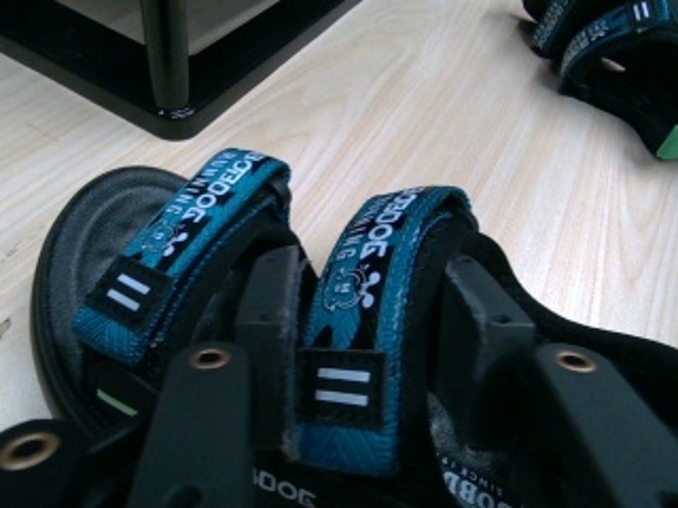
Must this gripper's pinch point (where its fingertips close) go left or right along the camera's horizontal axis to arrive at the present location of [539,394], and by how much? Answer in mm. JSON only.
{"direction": "right", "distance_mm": 23}

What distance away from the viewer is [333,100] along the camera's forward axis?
253 millimetres

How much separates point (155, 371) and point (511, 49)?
33.3cm

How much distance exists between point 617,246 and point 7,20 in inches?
12.65

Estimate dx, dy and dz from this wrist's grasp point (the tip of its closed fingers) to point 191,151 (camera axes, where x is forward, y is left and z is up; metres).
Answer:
(0.095, 0.073, 0.055)

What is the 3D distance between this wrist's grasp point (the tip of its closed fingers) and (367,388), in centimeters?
3.7

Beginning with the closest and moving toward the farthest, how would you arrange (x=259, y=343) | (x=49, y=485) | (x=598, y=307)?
(x=49, y=485) → (x=259, y=343) → (x=598, y=307)

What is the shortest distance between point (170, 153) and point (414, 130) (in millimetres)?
128

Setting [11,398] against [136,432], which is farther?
[11,398]

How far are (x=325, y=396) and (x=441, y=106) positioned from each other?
228 millimetres

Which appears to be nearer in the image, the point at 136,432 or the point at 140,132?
the point at 136,432

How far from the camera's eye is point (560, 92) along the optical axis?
30.5 centimetres

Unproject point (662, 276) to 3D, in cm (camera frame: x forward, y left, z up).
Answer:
(22.7, -15.7, -1.1)

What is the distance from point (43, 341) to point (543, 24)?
35.1 cm

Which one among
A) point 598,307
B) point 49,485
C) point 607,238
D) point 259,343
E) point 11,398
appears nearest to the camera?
point 49,485

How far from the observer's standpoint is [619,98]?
0.987 ft

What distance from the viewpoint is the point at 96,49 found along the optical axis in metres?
0.217

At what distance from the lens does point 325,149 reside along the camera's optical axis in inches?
9.02

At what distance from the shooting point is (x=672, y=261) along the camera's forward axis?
23.5 cm

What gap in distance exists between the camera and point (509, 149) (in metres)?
0.261

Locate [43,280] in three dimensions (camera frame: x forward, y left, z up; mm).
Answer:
(121, 80, -7)

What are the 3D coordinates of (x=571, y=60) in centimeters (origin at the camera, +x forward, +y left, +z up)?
(28.6, -14.2, 11.9)

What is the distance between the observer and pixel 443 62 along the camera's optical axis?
0.300 meters

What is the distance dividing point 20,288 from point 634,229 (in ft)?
0.919

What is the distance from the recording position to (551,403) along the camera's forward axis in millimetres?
62

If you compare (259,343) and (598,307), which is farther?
(598,307)

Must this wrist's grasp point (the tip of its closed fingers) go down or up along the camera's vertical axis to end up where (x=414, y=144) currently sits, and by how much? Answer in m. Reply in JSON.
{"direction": "up", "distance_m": 0.065}
